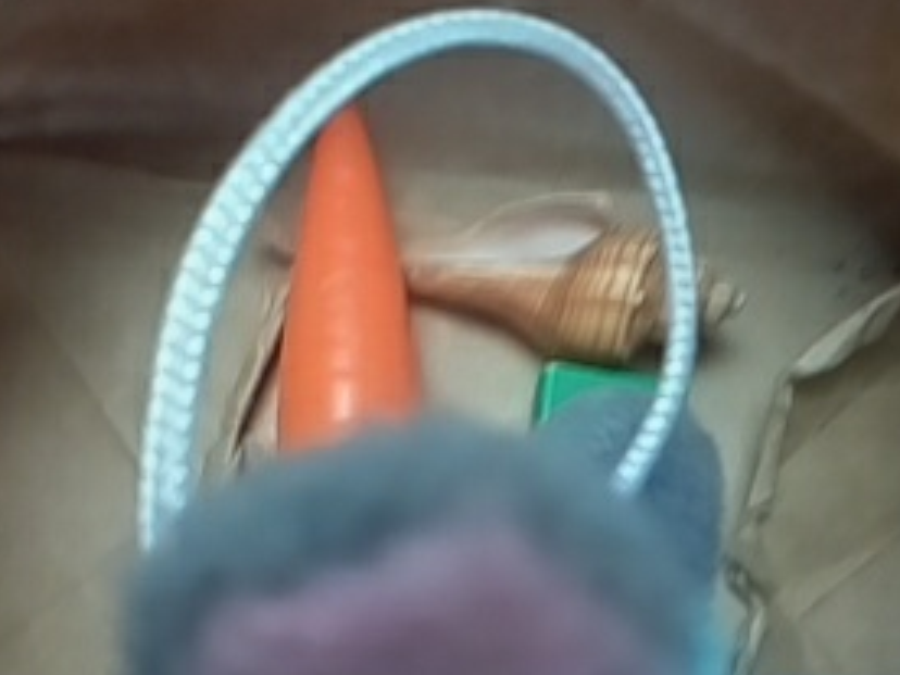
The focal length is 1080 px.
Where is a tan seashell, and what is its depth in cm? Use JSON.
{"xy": [588, 308], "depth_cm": 21.3}
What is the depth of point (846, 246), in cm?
23.9
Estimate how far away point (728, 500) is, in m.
0.23
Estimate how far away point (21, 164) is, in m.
0.24
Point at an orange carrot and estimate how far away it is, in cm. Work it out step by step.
Location: (350, 363)
Edges: (291, 278), (402, 278)
Size in pixels = 402 − 291 = 111 px
Physical size ≈ 2.3 cm
Distance = focal length × physical size ÷ size in pixels = 1080 × 2.3 ÷ 111 = 22.4 cm
